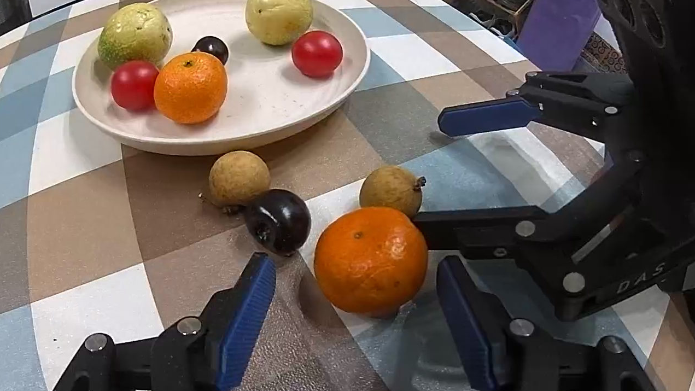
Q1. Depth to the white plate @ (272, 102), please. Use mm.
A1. 192 mm from the camera.

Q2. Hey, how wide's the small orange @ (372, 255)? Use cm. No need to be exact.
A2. Roughly 4 cm.

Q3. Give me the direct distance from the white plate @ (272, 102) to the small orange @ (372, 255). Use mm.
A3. Estimated: 123 mm.

